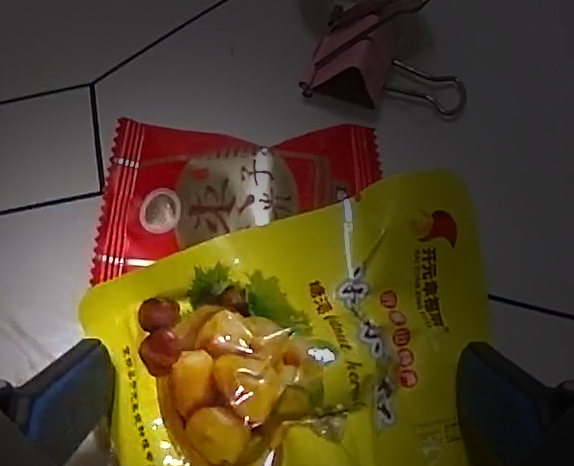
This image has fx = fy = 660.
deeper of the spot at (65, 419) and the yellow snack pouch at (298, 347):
The yellow snack pouch at (298, 347).
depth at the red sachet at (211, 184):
17.7 cm.
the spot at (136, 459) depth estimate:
14.5 cm.
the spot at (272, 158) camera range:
17.7 cm.
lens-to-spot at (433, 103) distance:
21.2 cm.
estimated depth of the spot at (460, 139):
20.6 cm.
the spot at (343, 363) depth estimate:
14.5 cm.
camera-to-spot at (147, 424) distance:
14.8 cm.
